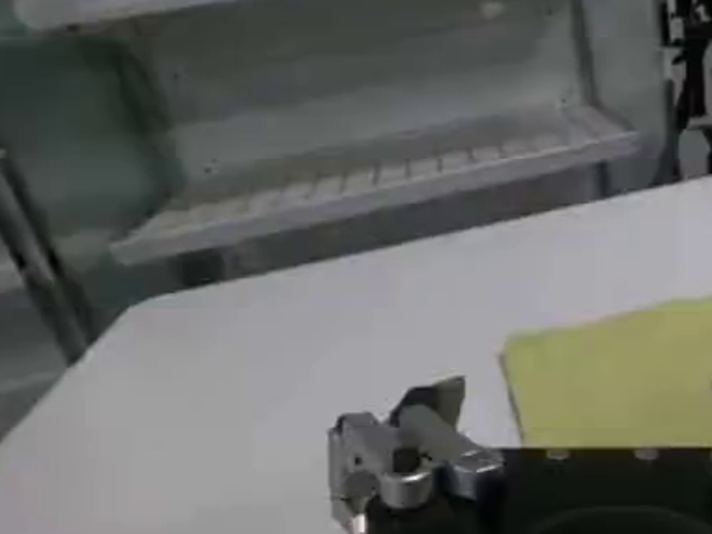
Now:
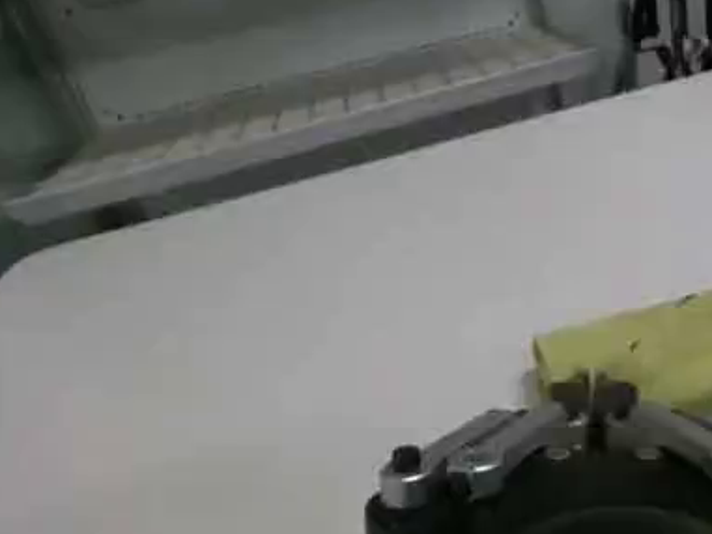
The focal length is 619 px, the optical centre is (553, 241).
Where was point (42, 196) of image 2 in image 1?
[138, 241]
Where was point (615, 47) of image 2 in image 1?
[659, 132]
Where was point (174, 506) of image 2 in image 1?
out of view
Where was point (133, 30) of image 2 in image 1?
[228, 95]
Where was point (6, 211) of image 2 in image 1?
[110, 254]
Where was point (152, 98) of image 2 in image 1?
[237, 154]
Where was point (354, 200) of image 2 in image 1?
[413, 273]
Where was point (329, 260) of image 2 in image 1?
[390, 329]
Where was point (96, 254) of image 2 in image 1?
[191, 306]
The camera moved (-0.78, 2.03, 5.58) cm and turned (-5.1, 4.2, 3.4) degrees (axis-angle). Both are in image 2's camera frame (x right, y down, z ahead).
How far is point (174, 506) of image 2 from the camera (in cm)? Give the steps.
In image 1: out of view, so can't triangulate
Depth by eye ≈ 24.1 cm
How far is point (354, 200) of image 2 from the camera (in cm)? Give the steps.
In image 1: (413, 273)
Lens distortion: small
With the camera's turn undone = (413, 273) rotated by (5.1, -4.2, -3.4) degrees = (365, 228)
Parallax in y = 228 - 200 = 28 px
Pixels from centre = 228 - 241 = -13 px
Depth = (focal length · move down - pixels from centre · move ahead) / parallax = (619 · 2.03 - (-13) · 5.58) / 28 = (1256.57 - (-72.54)) / 28 = 1329.11 / 28 = 47.5 cm
